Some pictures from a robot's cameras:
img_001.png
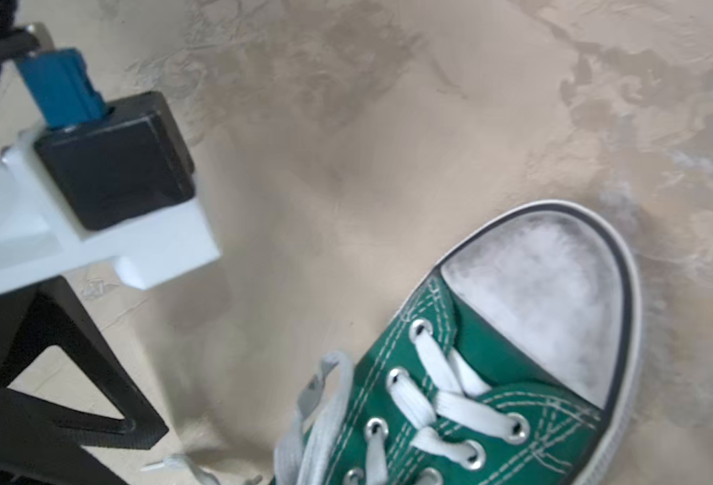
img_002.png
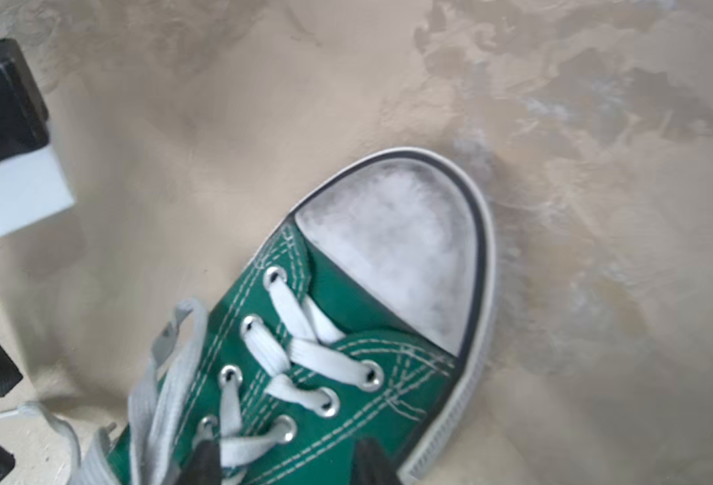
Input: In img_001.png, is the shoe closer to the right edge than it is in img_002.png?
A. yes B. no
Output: A
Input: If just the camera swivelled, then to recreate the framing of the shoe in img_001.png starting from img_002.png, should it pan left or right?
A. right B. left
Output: B
